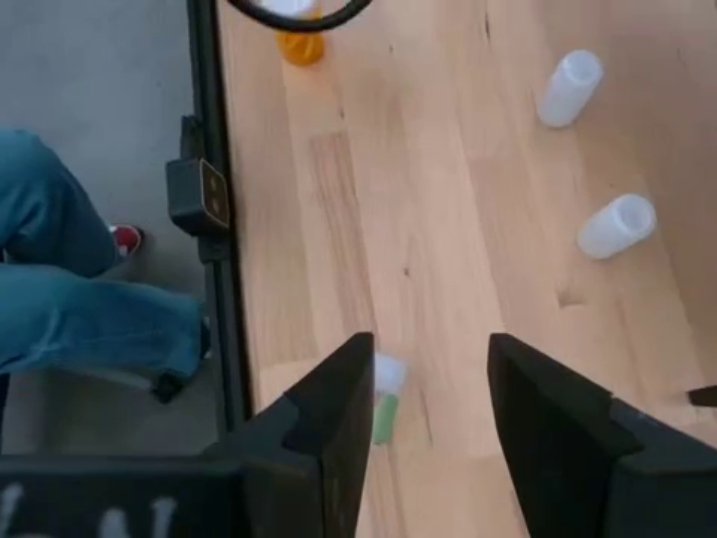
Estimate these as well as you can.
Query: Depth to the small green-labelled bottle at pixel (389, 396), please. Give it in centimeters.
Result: The camera is 32.9 centimeters from the small green-labelled bottle at pixel (389, 396).
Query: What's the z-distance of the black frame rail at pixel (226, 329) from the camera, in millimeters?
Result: Maybe 377 millimeters.
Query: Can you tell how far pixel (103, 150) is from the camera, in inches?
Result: About 52.7 inches.
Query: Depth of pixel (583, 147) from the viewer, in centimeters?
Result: Approximately 38.9 centimeters.
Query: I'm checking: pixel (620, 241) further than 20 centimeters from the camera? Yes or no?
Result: Yes.
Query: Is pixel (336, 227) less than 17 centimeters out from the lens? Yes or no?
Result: No.
